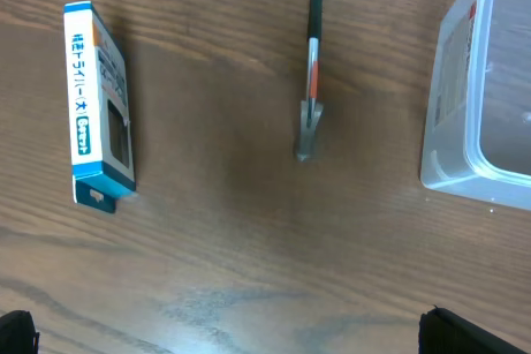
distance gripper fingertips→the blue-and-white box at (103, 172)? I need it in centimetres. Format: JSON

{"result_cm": 18.4}

